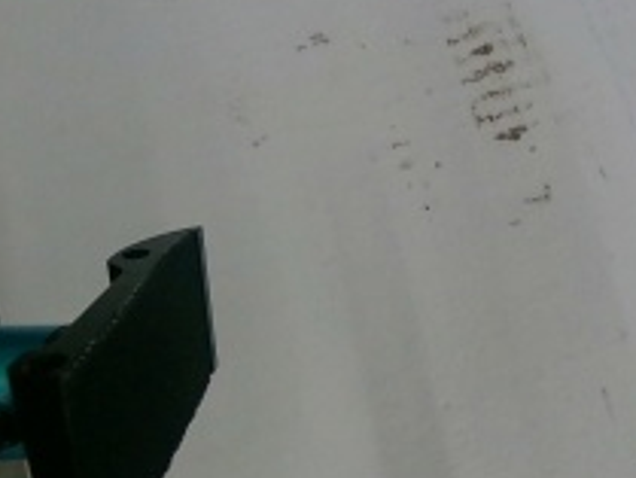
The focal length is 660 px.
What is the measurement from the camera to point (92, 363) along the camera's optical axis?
0.072m

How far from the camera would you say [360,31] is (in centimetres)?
32.1

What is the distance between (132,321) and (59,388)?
1.6 centimetres

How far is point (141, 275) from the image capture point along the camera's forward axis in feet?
0.286

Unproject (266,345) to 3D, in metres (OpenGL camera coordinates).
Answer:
(-0.021, -0.046, -0.290)

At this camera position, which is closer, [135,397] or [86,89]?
[135,397]

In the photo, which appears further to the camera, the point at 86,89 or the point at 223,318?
the point at 86,89

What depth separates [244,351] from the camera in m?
0.290

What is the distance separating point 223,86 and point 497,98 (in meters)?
0.131

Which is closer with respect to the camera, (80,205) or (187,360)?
(187,360)

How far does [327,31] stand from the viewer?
321 mm

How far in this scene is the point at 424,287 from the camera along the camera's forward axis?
29.5cm

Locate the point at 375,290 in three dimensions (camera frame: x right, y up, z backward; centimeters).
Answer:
(2.7, -2.3, -29.5)

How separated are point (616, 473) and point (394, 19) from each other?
0.771 ft

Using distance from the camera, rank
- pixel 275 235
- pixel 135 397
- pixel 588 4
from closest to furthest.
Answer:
pixel 135 397 < pixel 275 235 < pixel 588 4

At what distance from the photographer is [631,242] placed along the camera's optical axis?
0.299 meters

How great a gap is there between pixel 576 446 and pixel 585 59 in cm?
18.7

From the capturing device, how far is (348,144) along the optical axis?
309mm

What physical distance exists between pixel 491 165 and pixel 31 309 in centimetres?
21.2

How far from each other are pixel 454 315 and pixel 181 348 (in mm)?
214

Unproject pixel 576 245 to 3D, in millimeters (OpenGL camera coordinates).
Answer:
(121, -3, -298)

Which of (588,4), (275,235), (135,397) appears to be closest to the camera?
(135,397)

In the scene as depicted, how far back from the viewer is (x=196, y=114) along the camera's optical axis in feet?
1.026
